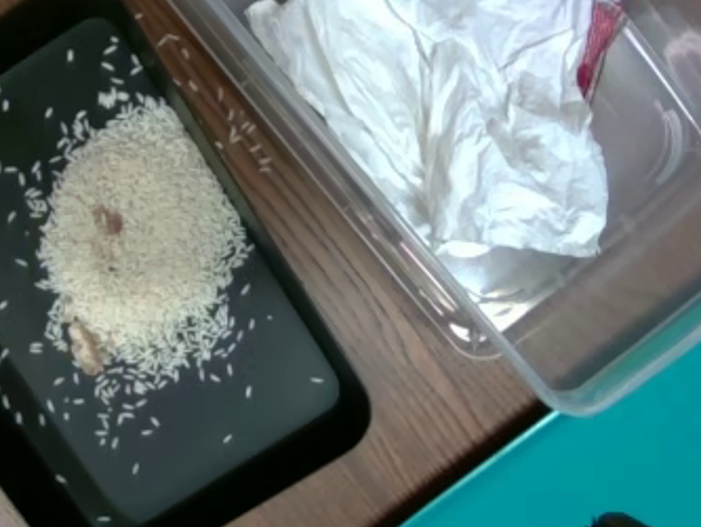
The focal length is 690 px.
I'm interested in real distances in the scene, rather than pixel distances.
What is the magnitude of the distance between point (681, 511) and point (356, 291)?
0.785 feet

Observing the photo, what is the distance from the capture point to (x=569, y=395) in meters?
0.302

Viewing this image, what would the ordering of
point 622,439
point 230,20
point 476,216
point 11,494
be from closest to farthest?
point 230,20 < point 476,216 < point 11,494 < point 622,439

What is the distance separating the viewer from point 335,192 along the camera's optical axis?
0.376m

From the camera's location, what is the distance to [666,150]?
0.399 meters

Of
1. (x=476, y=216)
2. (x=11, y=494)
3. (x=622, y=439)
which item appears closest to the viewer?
(x=476, y=216)

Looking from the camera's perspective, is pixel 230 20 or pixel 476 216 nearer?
pixel 230 20

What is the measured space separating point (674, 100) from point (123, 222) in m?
0.302

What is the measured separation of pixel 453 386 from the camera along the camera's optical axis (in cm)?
40.0

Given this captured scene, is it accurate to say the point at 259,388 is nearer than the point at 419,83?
No

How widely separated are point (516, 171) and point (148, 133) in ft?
0.609

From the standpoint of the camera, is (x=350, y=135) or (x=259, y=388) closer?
(x=350, y=135)

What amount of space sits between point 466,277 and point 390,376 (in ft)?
0.231

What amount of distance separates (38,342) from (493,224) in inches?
9.62

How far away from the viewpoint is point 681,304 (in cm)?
40.4

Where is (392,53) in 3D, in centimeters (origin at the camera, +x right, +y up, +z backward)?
(1.9, 9.8, -33.3)

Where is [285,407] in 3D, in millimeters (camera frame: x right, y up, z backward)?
(-38, -82, -383)

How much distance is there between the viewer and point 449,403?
40.1 cm

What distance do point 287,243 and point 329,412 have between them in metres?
0.099

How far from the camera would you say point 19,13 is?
0.339 metres

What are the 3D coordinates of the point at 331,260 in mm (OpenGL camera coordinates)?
(-12, 1, -381)

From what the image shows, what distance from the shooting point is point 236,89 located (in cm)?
36.4

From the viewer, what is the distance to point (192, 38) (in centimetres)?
35.8
